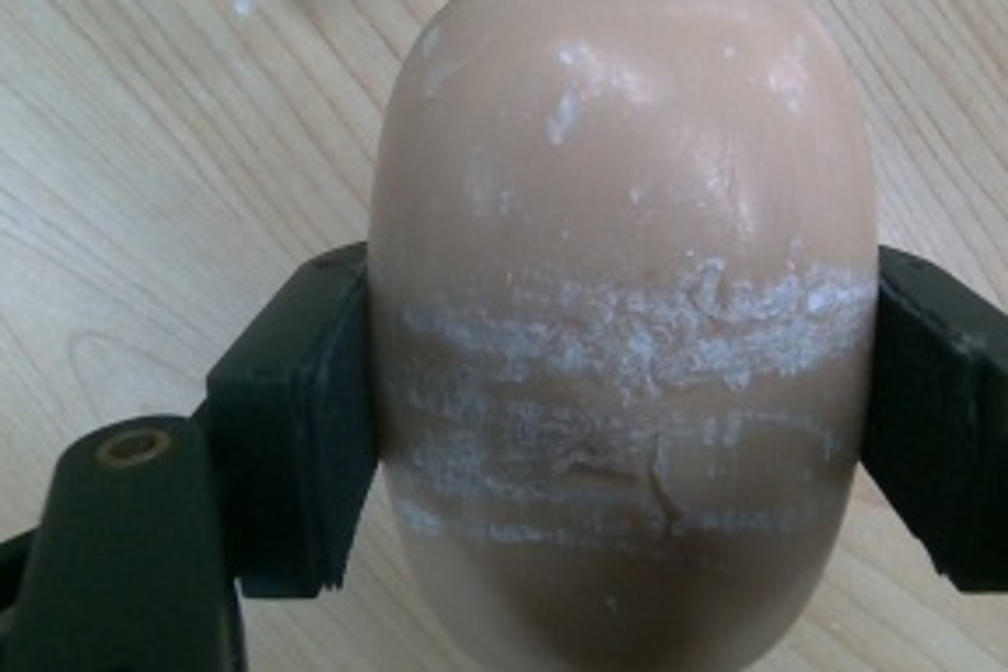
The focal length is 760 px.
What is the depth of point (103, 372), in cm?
16.3
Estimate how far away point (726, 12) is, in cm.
6.9
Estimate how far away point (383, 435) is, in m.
0.083
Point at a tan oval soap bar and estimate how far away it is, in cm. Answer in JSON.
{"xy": [624, 215], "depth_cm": 6.7}
